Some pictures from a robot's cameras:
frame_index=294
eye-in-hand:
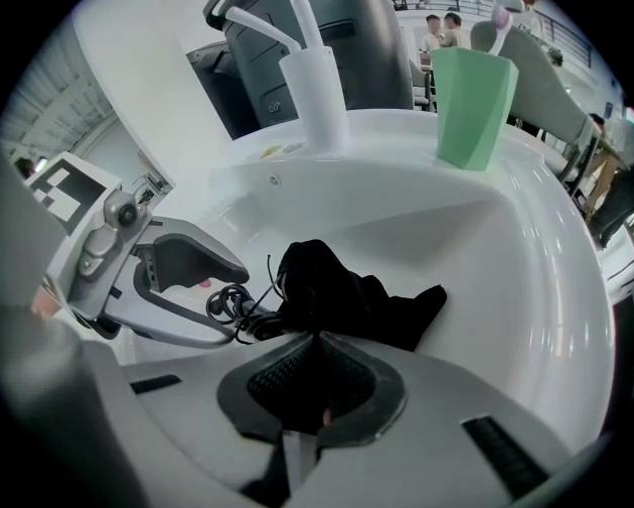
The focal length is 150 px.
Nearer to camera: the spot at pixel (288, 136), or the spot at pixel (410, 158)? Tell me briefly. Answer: Going with the spot at pixel (410, 158).
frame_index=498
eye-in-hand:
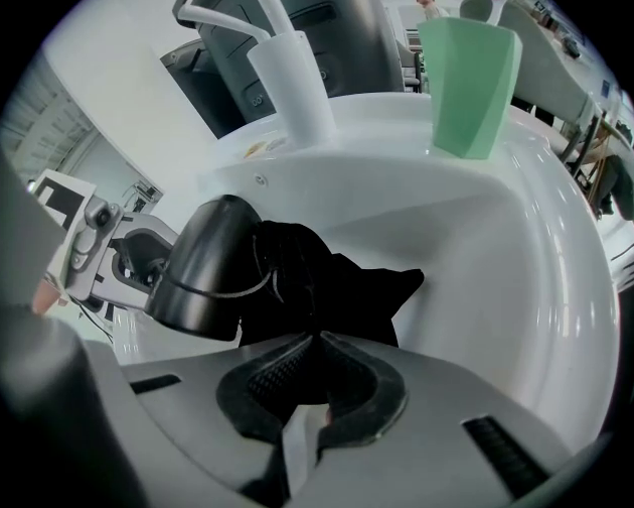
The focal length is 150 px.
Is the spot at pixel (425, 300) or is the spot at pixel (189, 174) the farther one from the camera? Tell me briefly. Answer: Probably the spot at pixel (189, 174).
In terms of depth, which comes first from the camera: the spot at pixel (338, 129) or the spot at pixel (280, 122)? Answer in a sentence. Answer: The spot at pixel (338, 129) is the nearer one.
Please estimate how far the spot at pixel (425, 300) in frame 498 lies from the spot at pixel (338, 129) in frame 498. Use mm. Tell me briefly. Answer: 222 millimetres or so.
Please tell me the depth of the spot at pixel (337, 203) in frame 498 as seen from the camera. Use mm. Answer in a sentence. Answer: It's about 172 millimetres away.
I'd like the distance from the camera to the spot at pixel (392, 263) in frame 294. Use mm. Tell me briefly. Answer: 198 millimetres.
